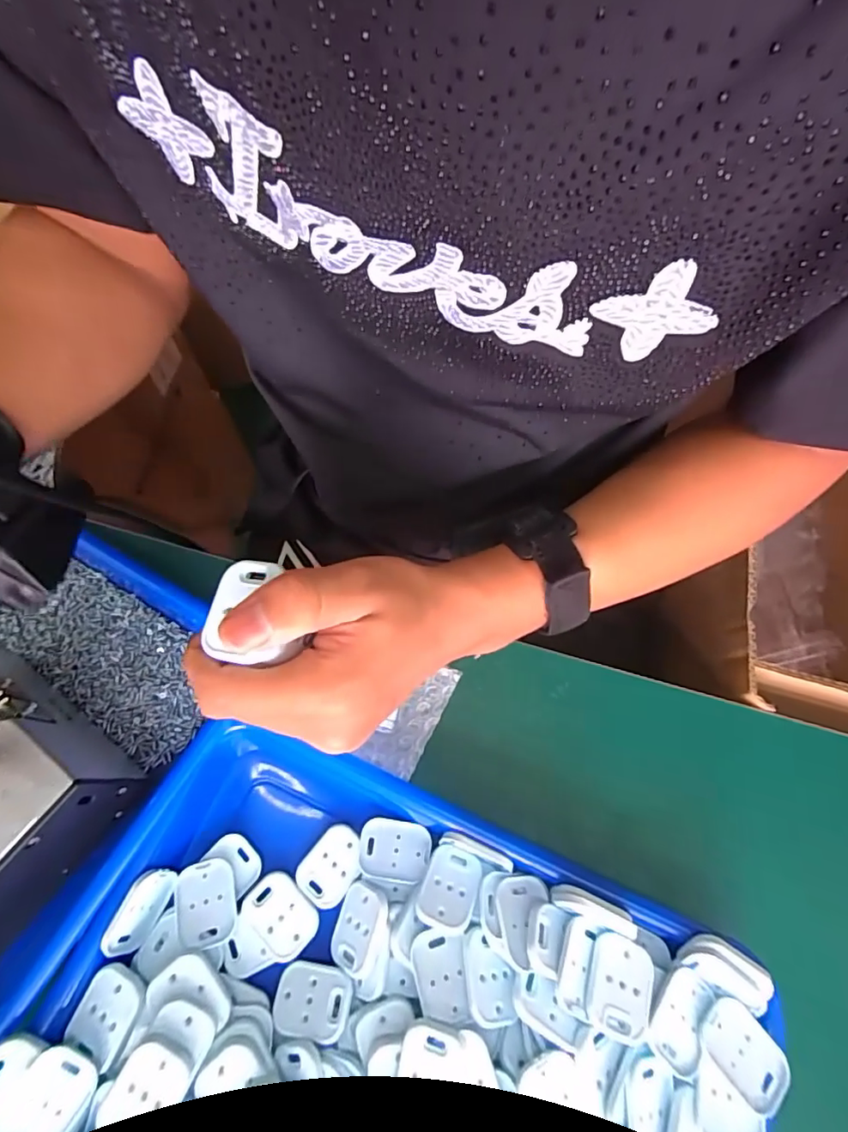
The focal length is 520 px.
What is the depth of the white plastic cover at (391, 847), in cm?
29.4
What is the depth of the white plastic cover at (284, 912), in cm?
28.0
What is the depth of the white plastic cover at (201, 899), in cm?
27.8
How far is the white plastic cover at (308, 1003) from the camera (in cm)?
26.2
